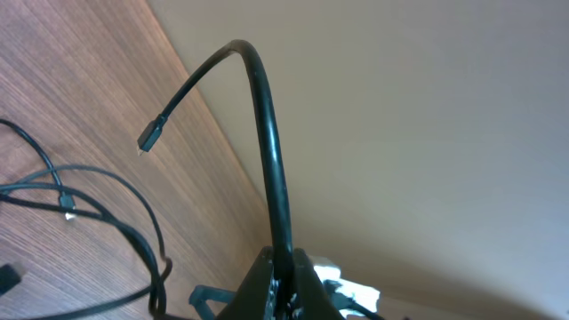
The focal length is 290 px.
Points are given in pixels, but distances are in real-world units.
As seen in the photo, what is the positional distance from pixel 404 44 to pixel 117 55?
0.431 meters

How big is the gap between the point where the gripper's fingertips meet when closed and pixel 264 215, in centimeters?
73.8

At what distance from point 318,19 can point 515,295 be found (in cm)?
78.7

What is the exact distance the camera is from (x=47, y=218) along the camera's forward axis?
0.373 meters

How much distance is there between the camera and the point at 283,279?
0.083 metres

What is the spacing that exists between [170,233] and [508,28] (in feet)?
1.965

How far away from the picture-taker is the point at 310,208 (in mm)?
757

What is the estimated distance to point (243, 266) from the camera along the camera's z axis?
2.415 ft

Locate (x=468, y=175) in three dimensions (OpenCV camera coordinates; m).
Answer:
(0.322, 0.026, 0.501)

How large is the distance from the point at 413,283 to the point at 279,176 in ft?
2.932

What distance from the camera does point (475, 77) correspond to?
38.7cm

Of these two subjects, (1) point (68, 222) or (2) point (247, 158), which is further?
(2) point (247, 158)

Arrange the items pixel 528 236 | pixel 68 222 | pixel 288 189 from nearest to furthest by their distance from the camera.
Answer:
1. pixel 68 222
2. pixel 528 236
3. pixel 288 189

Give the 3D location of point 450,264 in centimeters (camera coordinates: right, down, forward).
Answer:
(40.4, 25.4, 69.9)

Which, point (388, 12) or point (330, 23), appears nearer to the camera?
point (388, 12)

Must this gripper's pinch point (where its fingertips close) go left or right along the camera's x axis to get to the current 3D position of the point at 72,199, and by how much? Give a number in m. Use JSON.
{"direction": "left", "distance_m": 0.296}

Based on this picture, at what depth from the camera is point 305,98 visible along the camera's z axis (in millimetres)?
517

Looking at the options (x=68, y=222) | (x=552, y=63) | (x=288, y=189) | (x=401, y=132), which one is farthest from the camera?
(x=288, y=189)

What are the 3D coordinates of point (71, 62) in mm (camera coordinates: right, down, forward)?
(-296, -136, 395)

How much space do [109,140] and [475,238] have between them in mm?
720

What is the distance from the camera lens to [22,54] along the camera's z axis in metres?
0.350

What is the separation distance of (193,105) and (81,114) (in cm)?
21.5

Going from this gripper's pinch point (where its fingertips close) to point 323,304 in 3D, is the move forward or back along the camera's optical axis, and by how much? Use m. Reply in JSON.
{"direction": "back", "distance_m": 0.036}

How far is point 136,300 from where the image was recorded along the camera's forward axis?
0.481 metres

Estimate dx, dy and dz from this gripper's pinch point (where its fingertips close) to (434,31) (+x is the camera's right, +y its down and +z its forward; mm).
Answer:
(192, -200, 272)

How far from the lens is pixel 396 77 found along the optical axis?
0.429m

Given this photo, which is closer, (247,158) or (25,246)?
(25,246)
